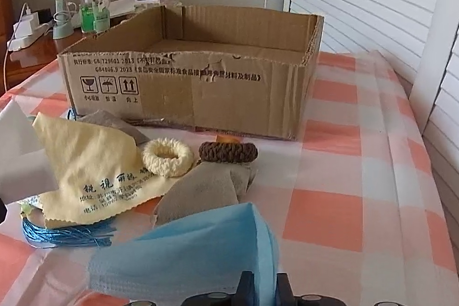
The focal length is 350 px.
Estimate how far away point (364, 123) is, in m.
0.360
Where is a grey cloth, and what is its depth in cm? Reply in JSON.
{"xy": [201, 193], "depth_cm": 24.1}
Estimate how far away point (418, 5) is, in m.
0.442
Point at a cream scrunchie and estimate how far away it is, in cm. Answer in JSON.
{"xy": [169, 157], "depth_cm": 29.4}
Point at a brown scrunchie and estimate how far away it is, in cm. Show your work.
Location: (229, 153)
Endpoints: (199, 153), (258, 153)
Size in pixels = 258 − 199 = 59 px
Real size ≈ 4.7 cm
Distance = focal length × real size ÷ size in pixels = 350 × 4.7 ÷ 59 = 27.9 cm
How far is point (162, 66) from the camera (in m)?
0.287
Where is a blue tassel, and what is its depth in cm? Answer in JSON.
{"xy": [65, 233], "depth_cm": 21.9}
